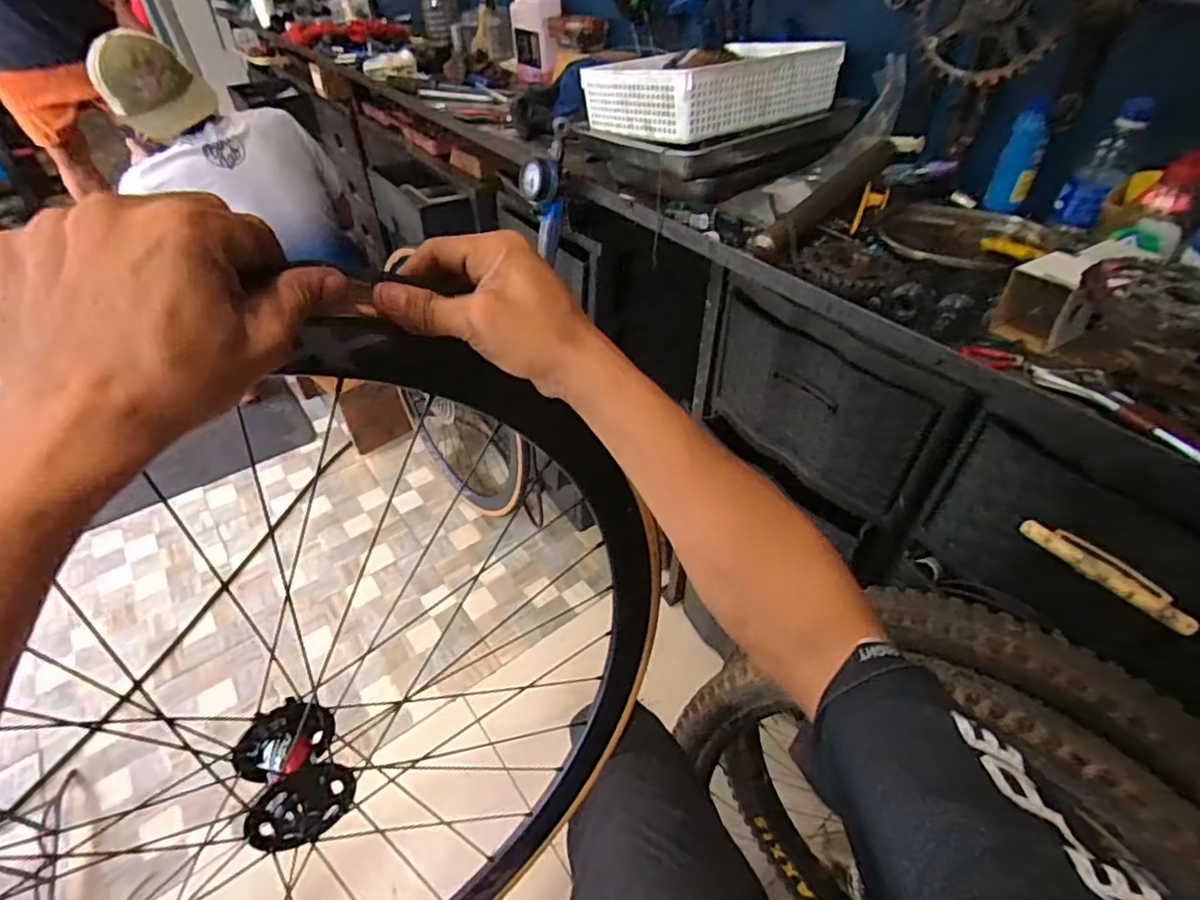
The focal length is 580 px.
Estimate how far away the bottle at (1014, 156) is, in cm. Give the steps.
Edge pixels: (1044, 98), (998, 213)
True size ≈ 16.6 cm
Size in the image = √((1044 − 998)² + (213 − 98)²) = 124 px
Depth = focal length × true size ÷ size in the image = 580 × 16.6 ÷ 124 = 77.6 cm
